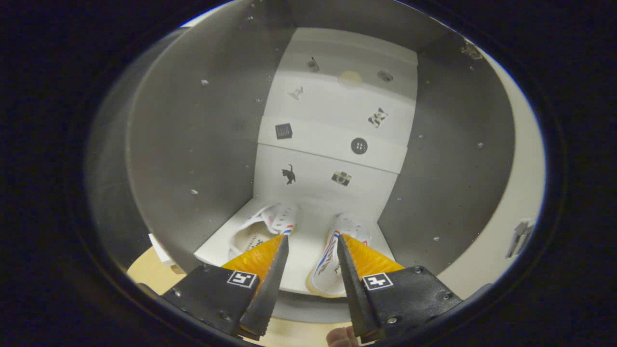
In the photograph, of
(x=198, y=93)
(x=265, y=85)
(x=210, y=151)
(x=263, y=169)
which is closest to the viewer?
(x=198, y=93)

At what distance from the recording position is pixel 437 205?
172mm

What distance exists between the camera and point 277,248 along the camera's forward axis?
116mm

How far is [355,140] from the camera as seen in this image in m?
0.322

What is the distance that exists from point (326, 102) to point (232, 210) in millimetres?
335

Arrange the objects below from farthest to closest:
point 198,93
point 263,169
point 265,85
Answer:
point 263,169
point 265,85
point 198,93

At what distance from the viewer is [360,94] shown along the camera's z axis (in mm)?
292

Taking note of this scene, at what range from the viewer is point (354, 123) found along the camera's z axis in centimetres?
31.2

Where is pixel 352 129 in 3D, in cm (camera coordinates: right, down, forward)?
(8.5, -11.5, 31.7)

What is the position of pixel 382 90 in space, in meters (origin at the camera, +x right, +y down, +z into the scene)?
(0.162, -0.227, 0.282)

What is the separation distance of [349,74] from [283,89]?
162 millimetres

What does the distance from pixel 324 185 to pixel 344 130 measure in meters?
0.150

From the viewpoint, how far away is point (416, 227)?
20.7 cm

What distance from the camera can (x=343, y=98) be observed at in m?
0.299

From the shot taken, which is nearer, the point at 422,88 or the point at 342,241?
the point at 342,241

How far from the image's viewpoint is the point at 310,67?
0.282m

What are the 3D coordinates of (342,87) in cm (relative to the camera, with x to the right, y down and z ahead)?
(6.5, -22.6, 29.2)

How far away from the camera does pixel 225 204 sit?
25.9 centimetres

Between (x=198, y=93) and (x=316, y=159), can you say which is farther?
(x=316, y=159)

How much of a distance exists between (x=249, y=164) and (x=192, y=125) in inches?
7.74

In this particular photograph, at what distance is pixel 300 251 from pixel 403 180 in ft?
0.870

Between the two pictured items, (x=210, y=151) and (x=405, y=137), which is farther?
(x=405, y=137)

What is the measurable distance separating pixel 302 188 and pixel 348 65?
14.46 inches
